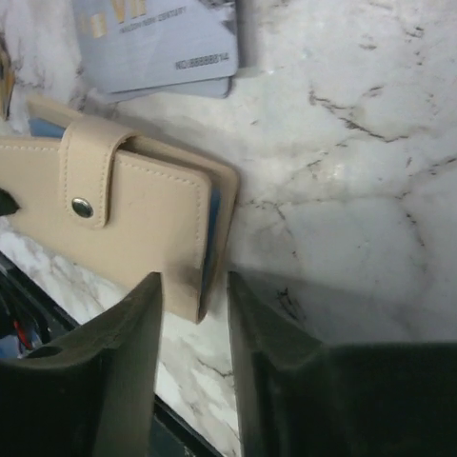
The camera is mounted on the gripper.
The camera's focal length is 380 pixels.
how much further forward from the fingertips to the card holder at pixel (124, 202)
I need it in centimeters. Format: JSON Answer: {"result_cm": 2.2}
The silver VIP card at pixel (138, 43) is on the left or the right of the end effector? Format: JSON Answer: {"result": "left"}
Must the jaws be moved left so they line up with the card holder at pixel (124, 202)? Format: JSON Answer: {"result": true}
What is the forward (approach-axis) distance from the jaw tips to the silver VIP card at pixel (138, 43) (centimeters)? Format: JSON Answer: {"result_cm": 6.5}
